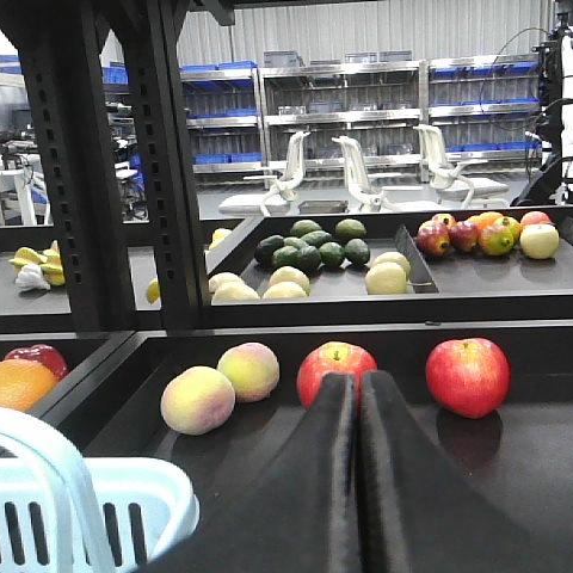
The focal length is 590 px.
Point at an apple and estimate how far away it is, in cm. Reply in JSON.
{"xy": [468, 370], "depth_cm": 67.4}
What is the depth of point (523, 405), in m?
0.726
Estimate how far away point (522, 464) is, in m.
0.612
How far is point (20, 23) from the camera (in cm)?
74.2
